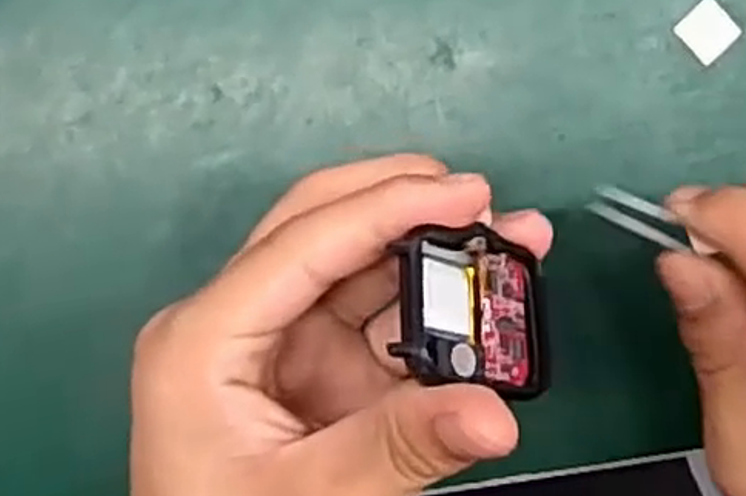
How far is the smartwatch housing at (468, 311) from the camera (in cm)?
23.7
